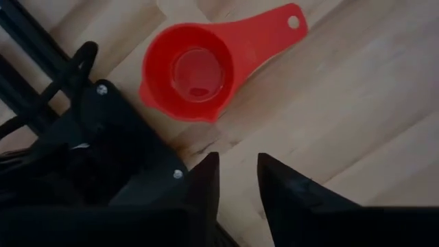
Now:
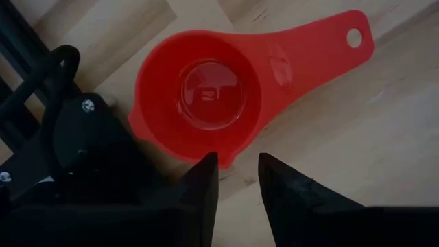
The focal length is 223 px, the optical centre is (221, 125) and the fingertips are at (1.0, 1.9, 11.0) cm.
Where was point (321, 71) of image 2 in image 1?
[273, 45]
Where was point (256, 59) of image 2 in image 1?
[227, 40]
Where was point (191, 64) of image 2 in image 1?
[180, 51]
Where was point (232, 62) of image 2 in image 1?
[211, 46]
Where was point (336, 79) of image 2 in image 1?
[286, 54]
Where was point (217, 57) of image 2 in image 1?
[200, 44]
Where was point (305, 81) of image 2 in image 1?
[263, 54]
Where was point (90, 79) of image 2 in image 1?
[100, 71]
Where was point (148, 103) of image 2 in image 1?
[152, 80]
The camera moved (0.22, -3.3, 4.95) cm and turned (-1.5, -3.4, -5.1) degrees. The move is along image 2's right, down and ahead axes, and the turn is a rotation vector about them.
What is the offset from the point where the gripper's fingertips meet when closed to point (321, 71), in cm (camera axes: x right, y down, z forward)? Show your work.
Match in image 1: (273, 45)
Lens distortion: small
Corrected for the turn = (273, 45) rotated by (1.5, 3.4, 5.1) degrees = (295, 43)
Disparity in y = 43 - 71 = -28 px
Pixels from centre = 43 - 125 = -82 px
Depth = (focal length * move down - pixels from centre * move ahead) / disparity = (223 * (-3.3) - (-82) * 4.95) / (-28) = (-735.9 - (-405.9)) / (-28) = -330 / (-28) = 11.8 cm
Right of the camera = (x - centre x) * depth / focal length = (321 - 221) * 11.8 / 223 = 5.3 cm
Down from the camera = (y - centre y) * depth / focal length = (71 - 125) * 11.8 / 223 = -2.9 cm
From the fingertips = (right, down, depth) - fingertips = (5.3, -2.9, 11.8) - (1.0, 1.9, 11.0) = (4.3, -4.8, 0.8) cm
Is that point where the fingertips would close? no
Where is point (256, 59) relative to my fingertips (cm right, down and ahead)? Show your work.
Match in image 1: (227, 40)
Lens distortion: small
Corrected for the turn = (227, 40) rotated by (1.5, 3.4, 5.1) degrees = (248, 34)
Disparity in y = 34 - 59 = -25 px
Pixels from centre = 34 - 125 = -91 px
Depth = (focal length * move down - pixels from centre * move ahead) / disparity = (223 * (-3.3) - (-91) * 4.95) / (-25) = (-735.9 - (-450.45)) / (-25) = -285.45 / (-25) = 11.4 cm
Right of the camera = (x - centre x) * depth / focal length = (256 - 221) * 11.4 / 223 = 1.8 cm
Down from the camera = (y - centre y) * depth / focal length = (59 - 125) * 11.4 / 223 = -3.4 cm
From the fingertips = (right, down, depth) - fingertips = (1.8, -3.4, 11.4) - (1.0, 1.9, 11.0) = (0.8, -5.3, 0.4) cm
Is that point where the fingertips would close? no
